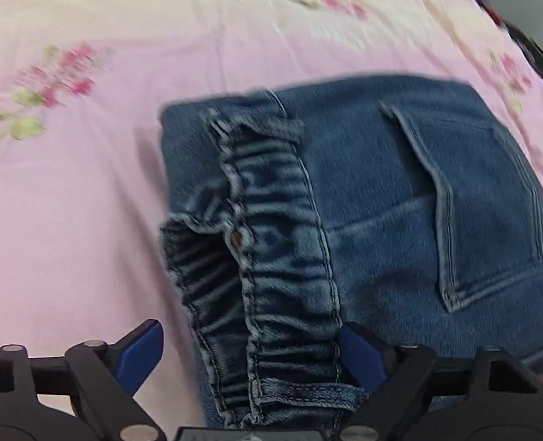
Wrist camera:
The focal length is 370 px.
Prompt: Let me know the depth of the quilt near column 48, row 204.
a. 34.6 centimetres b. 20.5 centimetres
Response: b

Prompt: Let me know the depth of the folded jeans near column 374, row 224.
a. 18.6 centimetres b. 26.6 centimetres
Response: a

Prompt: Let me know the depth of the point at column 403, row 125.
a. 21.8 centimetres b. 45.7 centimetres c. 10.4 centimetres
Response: a

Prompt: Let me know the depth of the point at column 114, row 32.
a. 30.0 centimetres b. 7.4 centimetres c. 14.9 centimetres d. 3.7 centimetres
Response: a

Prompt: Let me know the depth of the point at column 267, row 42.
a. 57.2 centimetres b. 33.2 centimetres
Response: b

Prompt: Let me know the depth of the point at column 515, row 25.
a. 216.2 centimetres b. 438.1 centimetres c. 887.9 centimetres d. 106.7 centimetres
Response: a

